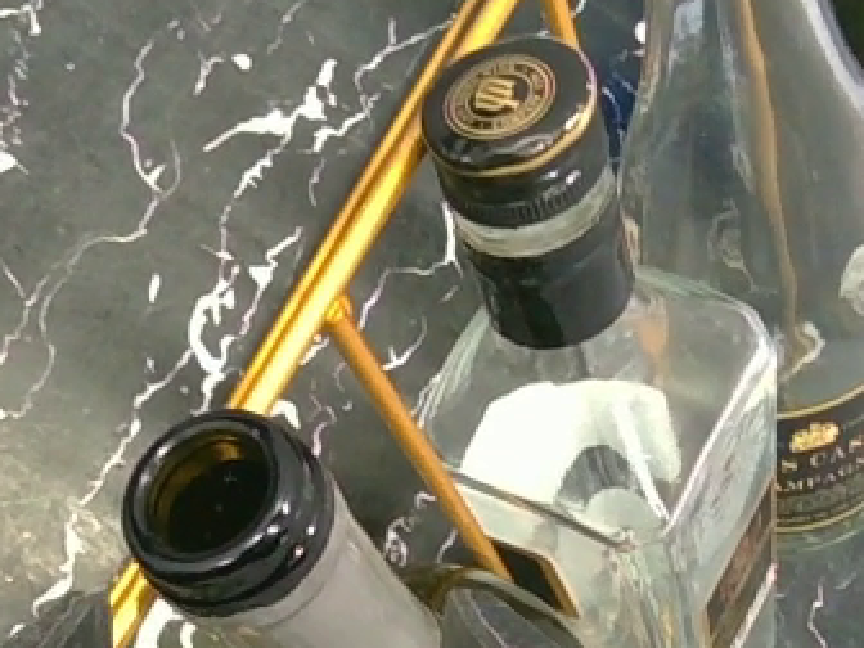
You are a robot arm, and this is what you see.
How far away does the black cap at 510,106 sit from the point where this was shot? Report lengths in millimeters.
180 mm.
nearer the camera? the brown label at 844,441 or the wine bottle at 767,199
The wine bottle.
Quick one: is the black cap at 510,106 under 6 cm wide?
Yes.
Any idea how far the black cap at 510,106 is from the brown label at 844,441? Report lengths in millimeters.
205 mm.
